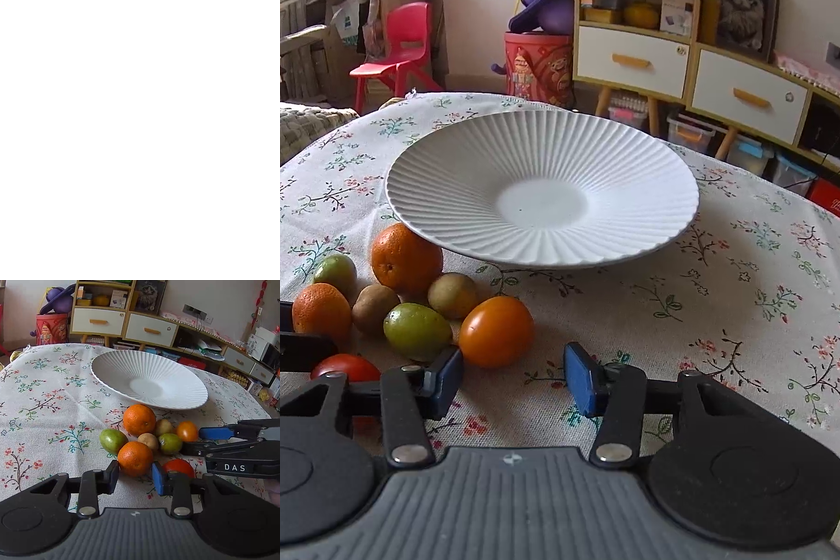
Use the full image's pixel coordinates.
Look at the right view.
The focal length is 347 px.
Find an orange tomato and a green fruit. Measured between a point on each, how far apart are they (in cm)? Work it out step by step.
Orange tomato: pixel (496, 330), depth ≈ 14.2 cm
Green fruit: pixel (417, 330), depth ≈ 13.7 cm
Offset in the image plane ≈ 3.3 cm
Depth offset = 14.2 − 13.7 = 0.5 cm
Straight-line distance = √(offset in the image plane² + depth offset²) = √(3.3² + 0.5²) = 3.3 cm
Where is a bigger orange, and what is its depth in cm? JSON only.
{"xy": [406, 258], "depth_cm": 17.2}
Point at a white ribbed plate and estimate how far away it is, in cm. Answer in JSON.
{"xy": [644, 180], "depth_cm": 23.2}
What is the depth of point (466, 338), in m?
0.144
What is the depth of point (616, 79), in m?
0.953
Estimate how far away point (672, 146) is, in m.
0.334
